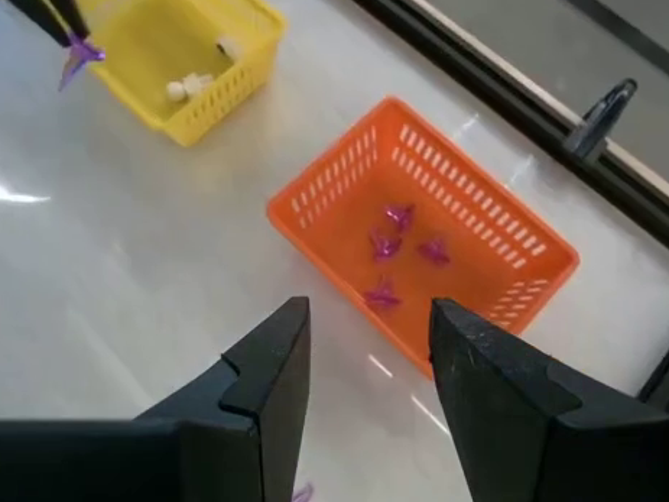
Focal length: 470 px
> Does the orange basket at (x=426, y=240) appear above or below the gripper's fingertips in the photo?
Above.
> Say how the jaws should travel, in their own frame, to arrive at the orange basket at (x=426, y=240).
Right: 5.1 cm, down: 5.5 cm and forward: 21.0 cm.
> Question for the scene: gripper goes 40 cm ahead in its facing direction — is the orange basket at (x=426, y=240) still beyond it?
No.
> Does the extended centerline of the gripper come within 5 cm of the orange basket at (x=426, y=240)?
No.
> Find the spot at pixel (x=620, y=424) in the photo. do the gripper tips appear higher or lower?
Higher.
